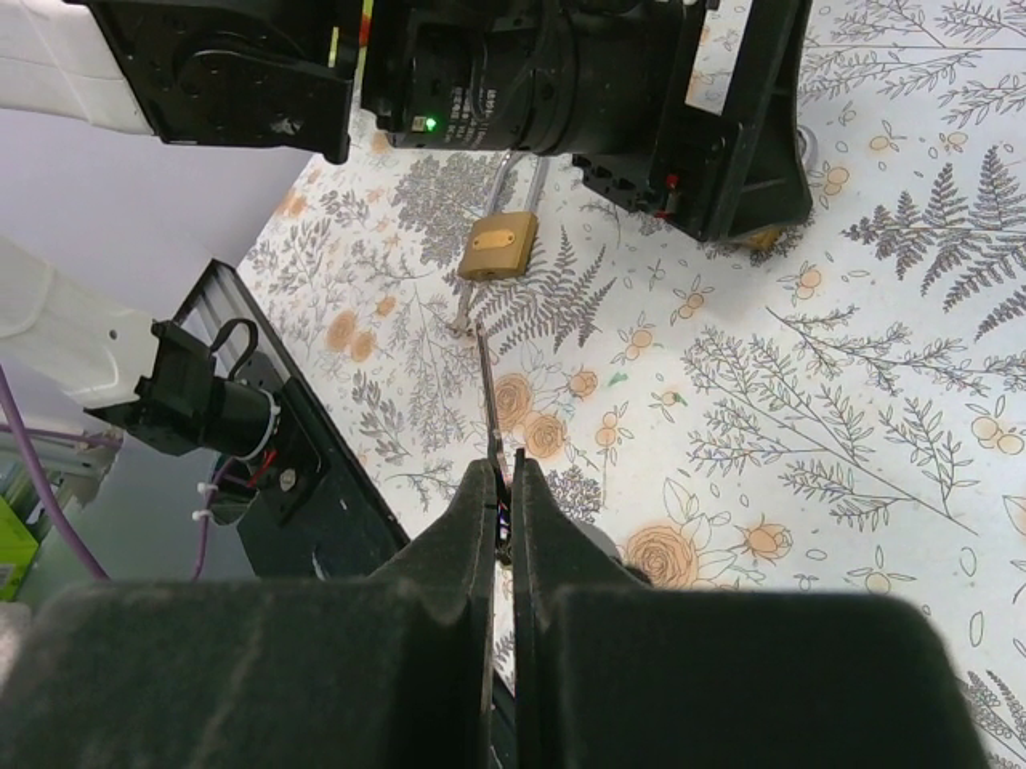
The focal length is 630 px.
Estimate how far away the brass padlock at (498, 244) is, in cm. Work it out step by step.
Actual size ≈ 4.9 cm
Endpoints: (489, 279), (508, 213)
Apparent size = √((508 - 489)² + (279 - 213)²) = 69 px
Distance from the camera = focal length × actual size / apparent size = 630 × 4.9 / 69 = 44.7 cm
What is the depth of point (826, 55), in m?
0.357
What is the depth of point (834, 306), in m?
0.307
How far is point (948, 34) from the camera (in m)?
0.318
